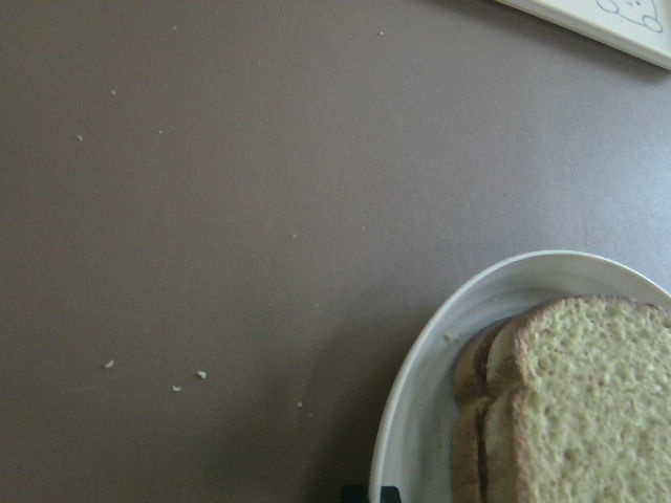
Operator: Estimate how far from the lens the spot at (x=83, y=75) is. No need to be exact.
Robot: around 7 in
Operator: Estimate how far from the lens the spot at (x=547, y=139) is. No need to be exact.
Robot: around 10 in
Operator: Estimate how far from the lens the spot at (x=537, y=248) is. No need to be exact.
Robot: around 9 in
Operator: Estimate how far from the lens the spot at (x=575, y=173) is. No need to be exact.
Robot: around 10 in
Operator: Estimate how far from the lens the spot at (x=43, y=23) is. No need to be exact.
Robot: around 7 in
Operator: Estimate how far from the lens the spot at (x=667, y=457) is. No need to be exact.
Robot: around 6 in
